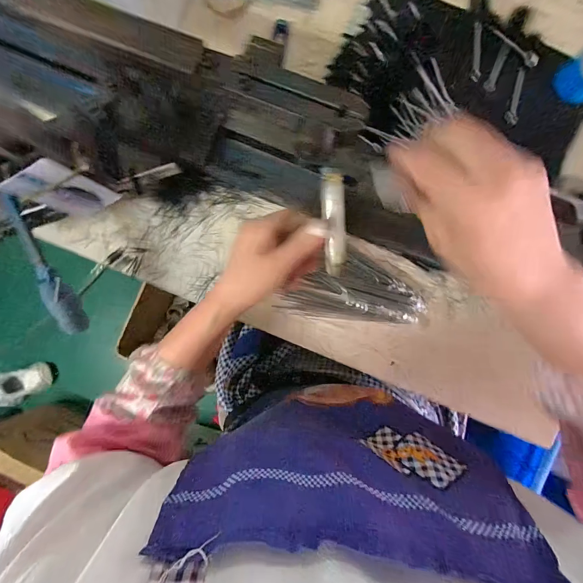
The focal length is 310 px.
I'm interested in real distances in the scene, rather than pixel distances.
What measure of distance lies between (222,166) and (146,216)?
125 mm

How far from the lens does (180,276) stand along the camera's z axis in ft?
1.37

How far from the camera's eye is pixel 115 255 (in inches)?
16.52

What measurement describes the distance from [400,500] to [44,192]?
0.38 m

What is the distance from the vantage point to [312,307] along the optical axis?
411mm

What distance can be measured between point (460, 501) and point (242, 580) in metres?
0.14

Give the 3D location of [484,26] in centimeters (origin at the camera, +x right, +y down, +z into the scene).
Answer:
(23.5, -32.3, 38.1)

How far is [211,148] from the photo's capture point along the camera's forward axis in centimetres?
37.9

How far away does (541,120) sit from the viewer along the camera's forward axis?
39.6cm

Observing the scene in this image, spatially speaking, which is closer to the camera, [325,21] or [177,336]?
[177,336]

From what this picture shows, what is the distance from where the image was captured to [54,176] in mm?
276

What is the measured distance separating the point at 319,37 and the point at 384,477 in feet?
1.64

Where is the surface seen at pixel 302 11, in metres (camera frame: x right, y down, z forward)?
(0.015, -0.371, 0.415)

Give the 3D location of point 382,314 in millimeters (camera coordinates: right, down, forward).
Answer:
(117, 29, 402)

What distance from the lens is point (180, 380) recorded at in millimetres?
305

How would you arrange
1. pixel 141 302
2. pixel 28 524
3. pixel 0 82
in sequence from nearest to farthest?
pixel 28 524, pixel 0 82, pixel 141 302

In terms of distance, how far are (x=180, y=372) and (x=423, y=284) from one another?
0.31 metres

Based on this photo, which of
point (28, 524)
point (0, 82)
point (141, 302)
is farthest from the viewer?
point (141, 302)

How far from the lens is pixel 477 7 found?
379 millimetres

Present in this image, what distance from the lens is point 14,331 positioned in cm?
110.4

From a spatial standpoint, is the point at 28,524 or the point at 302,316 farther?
the point at 302,316

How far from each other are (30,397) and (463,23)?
148.3cm

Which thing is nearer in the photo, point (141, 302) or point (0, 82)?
point (0, 82)
